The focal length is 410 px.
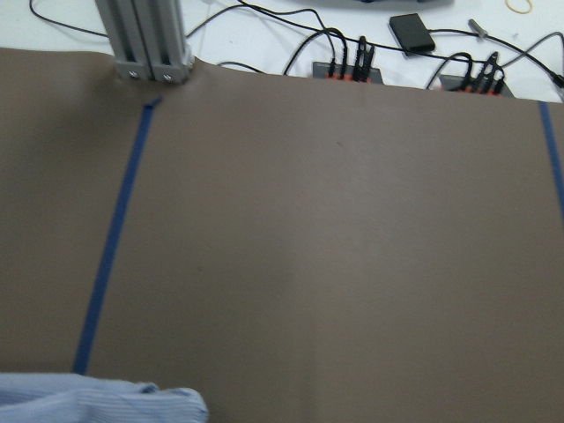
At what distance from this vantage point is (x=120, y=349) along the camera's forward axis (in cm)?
29.7

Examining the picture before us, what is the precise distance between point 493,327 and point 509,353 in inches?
0.87

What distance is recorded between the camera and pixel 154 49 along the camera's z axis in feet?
1.193

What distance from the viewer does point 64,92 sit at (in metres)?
0.389

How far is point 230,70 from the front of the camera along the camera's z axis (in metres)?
0.417

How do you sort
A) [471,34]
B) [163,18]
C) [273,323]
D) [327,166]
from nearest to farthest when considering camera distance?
[273,323], [163,18], [327,166], [471,34]

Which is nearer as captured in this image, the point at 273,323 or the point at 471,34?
the point at 273,323

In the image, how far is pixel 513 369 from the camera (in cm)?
31.4

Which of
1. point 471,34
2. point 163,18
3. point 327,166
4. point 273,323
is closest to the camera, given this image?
point 273,323

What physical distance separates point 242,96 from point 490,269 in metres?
0.278

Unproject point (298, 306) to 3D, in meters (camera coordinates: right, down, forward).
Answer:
(0.012, 0.076, 0.321)

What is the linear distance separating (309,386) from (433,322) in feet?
0.363

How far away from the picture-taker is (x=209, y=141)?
38.0 cm

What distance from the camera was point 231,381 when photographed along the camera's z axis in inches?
11.57

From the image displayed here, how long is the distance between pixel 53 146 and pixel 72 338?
17.3 centimetres

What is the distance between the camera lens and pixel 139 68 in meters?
0.381

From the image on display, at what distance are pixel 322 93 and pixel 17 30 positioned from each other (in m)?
0.444

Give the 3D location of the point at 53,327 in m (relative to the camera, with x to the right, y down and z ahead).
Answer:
(-0.169, 0.086, 0.300)

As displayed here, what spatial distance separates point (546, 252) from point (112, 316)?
0.367m

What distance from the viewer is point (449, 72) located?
570mm

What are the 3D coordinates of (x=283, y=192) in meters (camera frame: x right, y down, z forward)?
(0.000, -0.016, 0.364)

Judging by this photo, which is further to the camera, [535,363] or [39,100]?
[39,100]

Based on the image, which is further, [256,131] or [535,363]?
[256,131]
